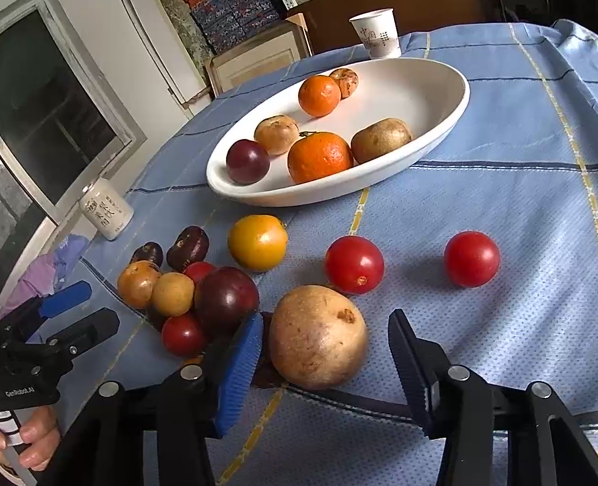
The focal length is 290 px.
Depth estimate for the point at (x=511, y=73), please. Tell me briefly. Close to 0.230 m.
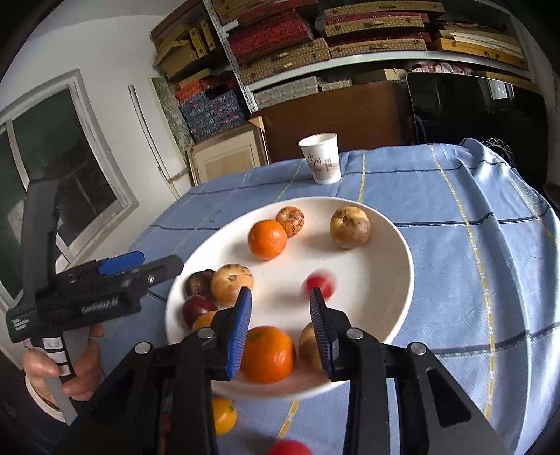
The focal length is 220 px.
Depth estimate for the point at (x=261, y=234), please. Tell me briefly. Close to 0.243 m.
